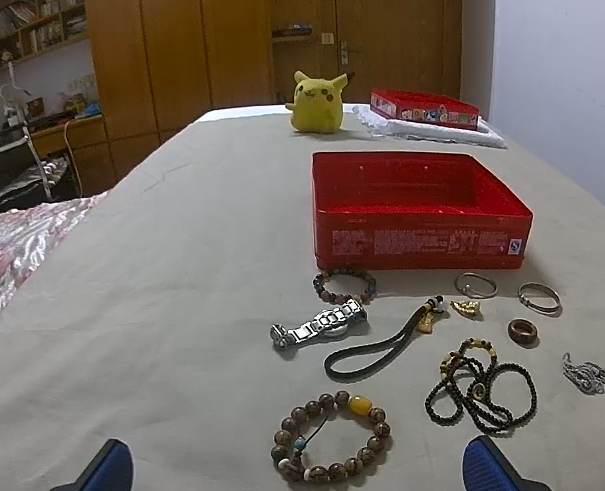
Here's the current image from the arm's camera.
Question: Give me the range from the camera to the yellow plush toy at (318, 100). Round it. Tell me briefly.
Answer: Estimated at 0.94 meters.

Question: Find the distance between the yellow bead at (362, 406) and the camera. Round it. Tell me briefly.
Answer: Looks like 0.26 meters.

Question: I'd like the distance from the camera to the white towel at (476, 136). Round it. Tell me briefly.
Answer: 0.95 meters, roughly.

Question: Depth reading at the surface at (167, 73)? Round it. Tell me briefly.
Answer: 2.24 meters, roughly.

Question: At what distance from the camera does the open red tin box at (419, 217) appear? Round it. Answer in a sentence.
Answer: That's 0.41 meters.

